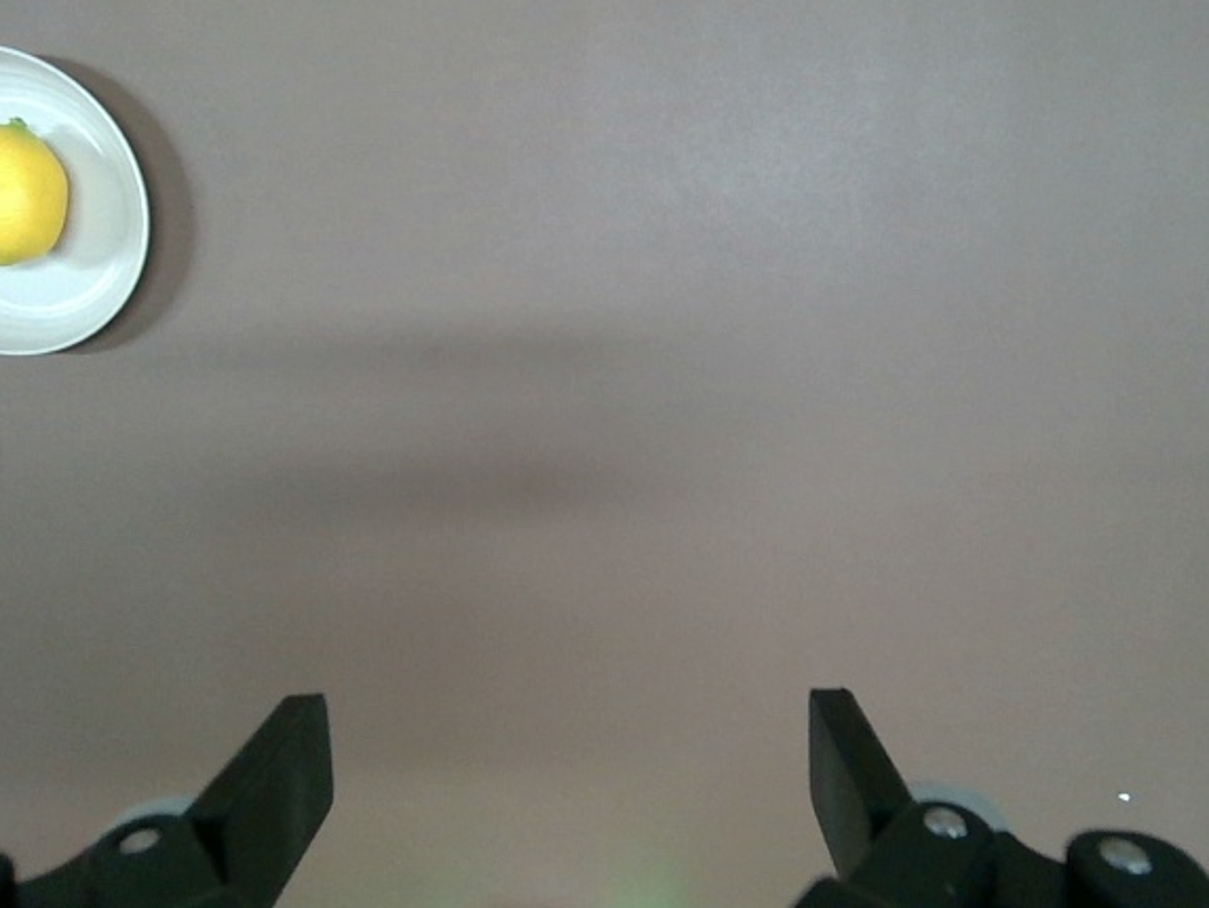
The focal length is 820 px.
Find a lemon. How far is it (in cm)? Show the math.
Pixel: (3, 191)
Edge pixels: (7, 123), (7, 265)
Size in pixels = 265 - 123 = 142 px
Actual size ≈ 8.7 cm
Depth = focal length * actual size / size in pixels = 820 * 8.7 / 142 = 50.2 cm
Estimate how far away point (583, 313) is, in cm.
56.1
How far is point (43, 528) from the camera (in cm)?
59.9
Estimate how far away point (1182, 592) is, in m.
0.596
